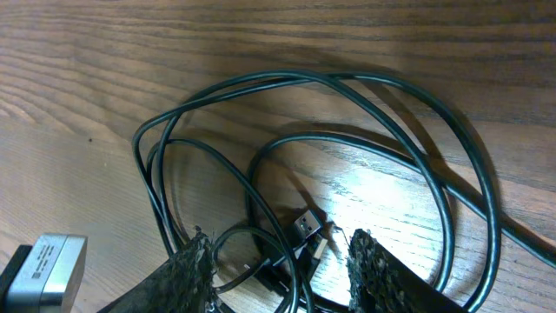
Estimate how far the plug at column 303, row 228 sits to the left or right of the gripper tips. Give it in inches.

0.6 in to the right

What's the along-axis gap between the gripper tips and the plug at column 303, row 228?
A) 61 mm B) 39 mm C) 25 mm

A

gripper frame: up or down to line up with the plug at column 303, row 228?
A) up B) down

B

